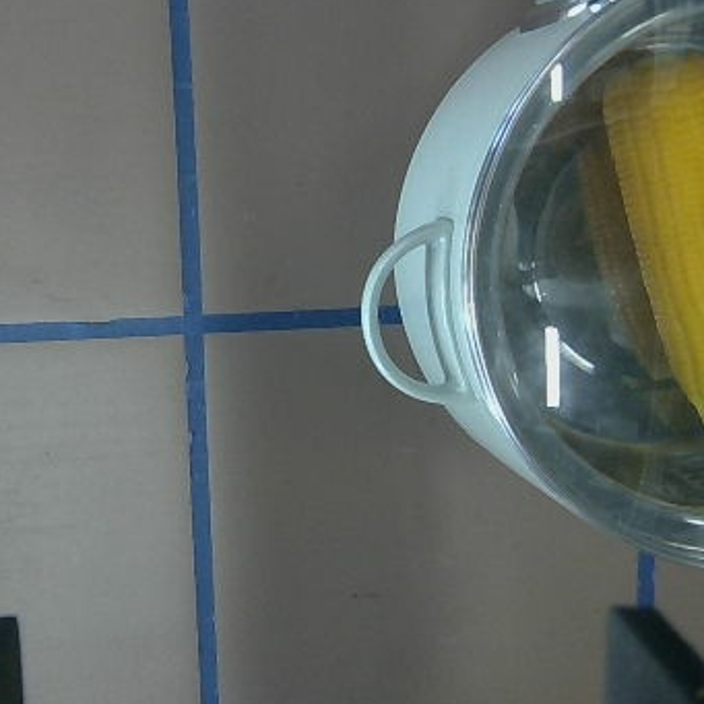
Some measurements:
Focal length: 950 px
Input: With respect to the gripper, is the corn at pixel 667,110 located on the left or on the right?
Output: right
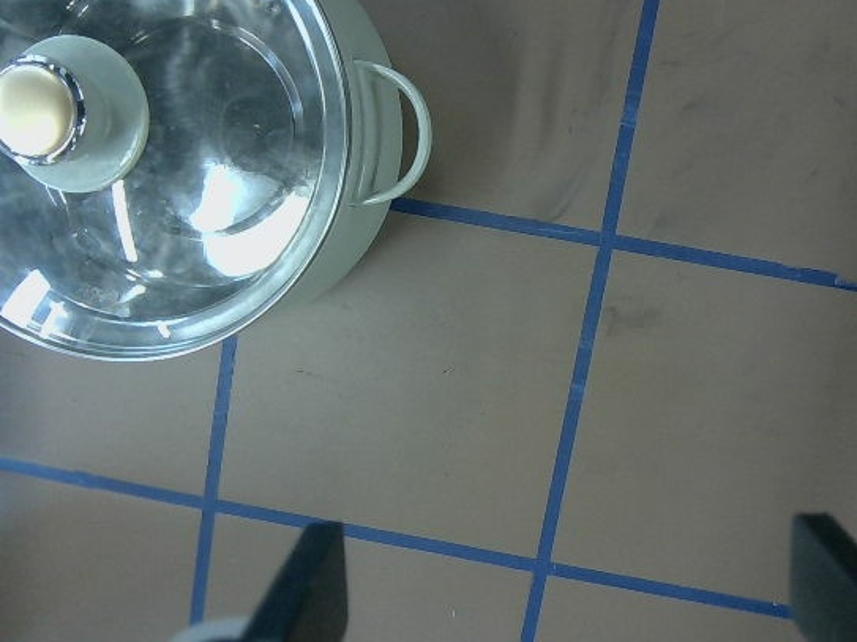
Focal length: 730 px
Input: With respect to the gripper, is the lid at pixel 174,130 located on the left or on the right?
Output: left
